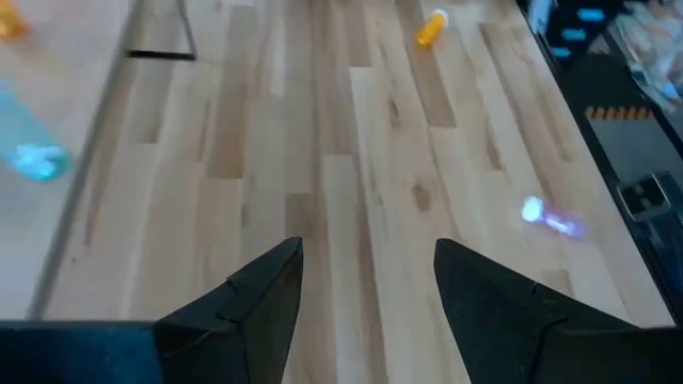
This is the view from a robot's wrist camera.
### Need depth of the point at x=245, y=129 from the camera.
399 millimeters

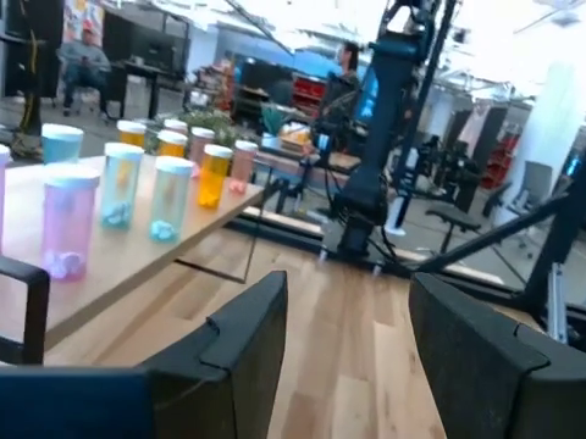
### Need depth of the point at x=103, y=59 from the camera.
4798 millimeters

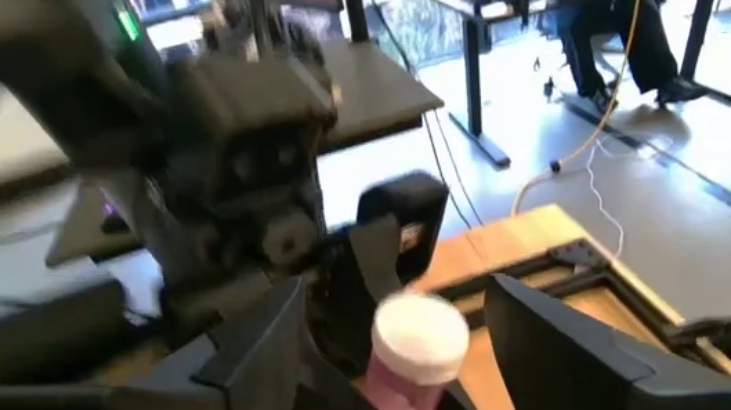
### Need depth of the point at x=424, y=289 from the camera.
648 millimeters

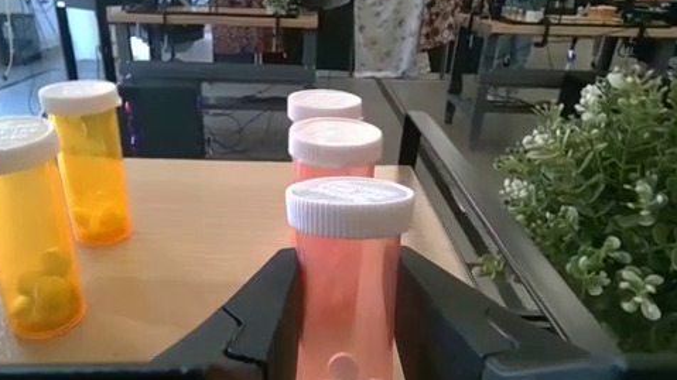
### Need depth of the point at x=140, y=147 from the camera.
2627 millimeters

